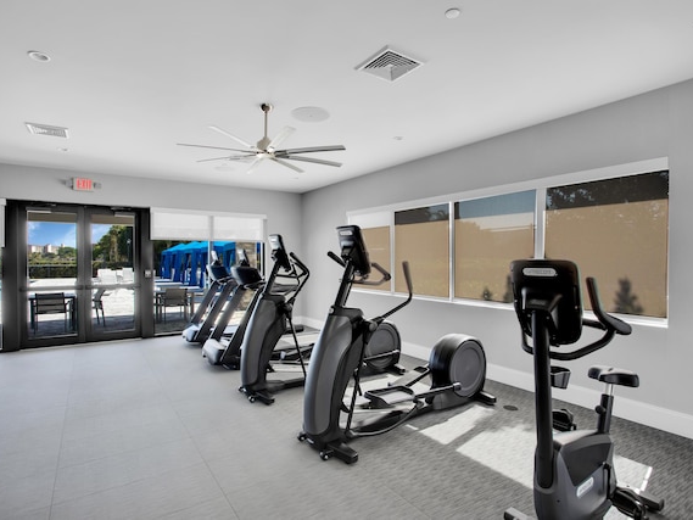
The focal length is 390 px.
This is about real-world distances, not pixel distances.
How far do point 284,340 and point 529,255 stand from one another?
14.0 ft

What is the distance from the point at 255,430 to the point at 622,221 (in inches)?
154

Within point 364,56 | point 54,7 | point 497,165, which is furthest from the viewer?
point 497,165

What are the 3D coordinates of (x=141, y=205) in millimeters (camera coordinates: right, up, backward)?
(-3628, 971, -6852)

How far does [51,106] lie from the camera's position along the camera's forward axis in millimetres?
3692

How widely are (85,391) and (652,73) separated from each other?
6.13 metres

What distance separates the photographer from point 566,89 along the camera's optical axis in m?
3.48

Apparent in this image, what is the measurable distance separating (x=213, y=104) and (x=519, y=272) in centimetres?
312

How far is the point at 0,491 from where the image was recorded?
7.87ft

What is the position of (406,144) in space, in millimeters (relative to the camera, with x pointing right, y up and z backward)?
(769, 1501, -5102)

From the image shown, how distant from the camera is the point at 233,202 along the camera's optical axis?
778cm

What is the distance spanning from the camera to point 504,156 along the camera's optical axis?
4719mm

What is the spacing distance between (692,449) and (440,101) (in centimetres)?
351

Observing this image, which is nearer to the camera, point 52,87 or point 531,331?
point 531,331

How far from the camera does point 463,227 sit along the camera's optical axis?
17.5 ft

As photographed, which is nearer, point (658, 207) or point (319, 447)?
point (319, 447)

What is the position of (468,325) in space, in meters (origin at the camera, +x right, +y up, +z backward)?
(1.57, -0.85, -5.09)

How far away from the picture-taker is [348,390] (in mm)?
4365

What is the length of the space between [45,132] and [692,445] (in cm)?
692

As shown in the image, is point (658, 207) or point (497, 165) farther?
point (497, 165)

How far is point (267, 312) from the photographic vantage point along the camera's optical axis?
4164 millimetres

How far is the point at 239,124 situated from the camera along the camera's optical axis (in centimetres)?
425

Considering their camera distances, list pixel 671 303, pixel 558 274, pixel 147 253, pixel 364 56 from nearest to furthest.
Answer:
pixel 558 274, pixel 364 56, pixel 671 303, pixel 147 253
